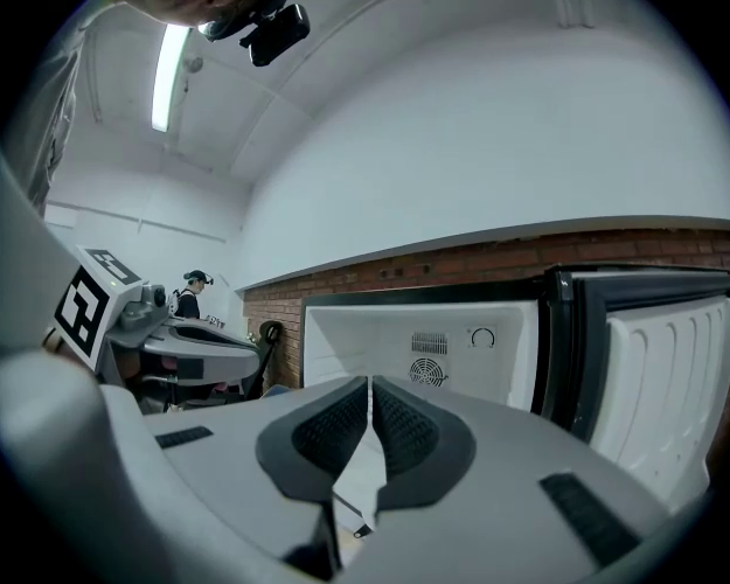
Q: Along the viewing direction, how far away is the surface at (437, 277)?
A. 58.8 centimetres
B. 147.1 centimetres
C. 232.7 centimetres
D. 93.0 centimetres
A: A
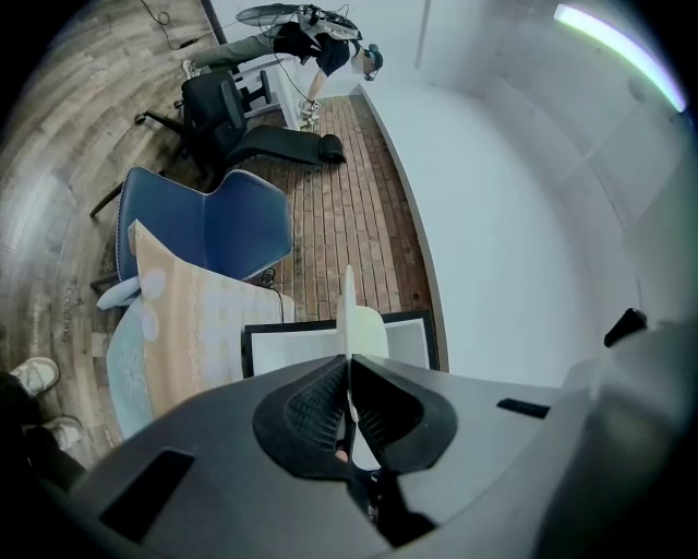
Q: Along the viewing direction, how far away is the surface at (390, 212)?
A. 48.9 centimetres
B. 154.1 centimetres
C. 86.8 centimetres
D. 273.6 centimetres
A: C
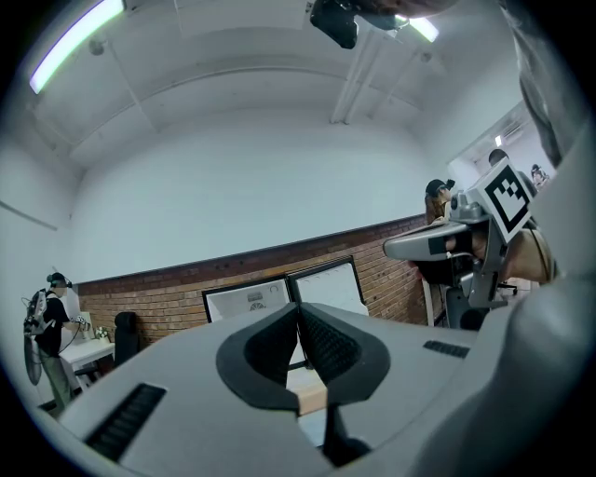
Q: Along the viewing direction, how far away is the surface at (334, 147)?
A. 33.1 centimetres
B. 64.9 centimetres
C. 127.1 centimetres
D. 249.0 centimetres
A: C
